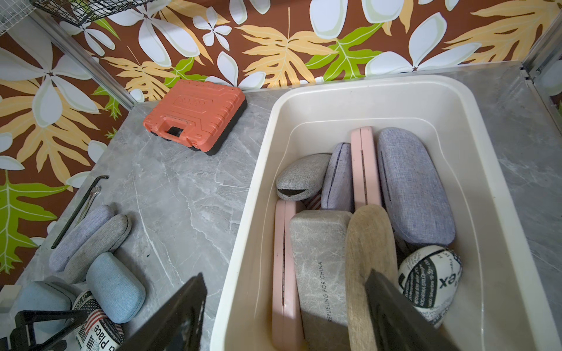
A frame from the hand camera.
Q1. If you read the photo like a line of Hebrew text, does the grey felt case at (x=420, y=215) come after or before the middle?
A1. before

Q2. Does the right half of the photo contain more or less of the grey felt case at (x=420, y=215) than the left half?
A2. more

